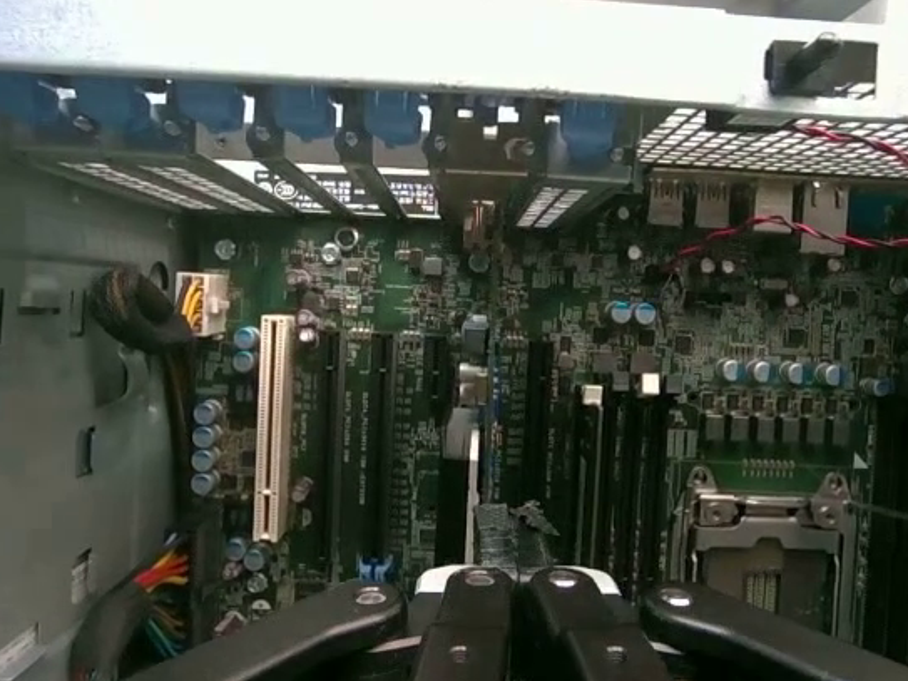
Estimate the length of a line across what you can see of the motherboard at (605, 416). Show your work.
Real span ≈ 27.2 cm
Edges: (195, 413), (875, 419)
Apparent span = √((875 − 195)² + (419 − 413)²) = 680 px
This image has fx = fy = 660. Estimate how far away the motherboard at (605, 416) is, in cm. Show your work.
Depth = focal length × real span / apparent span = 660 × 27.2 / 680 = 26.4 cm
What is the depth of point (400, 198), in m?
0.216
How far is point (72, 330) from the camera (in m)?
0.191
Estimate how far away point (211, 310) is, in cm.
24.1
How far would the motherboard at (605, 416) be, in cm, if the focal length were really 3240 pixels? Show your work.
Depth = focal length × real span / apparent span = 3240 × 27.2 / 680 = 129.6 cm
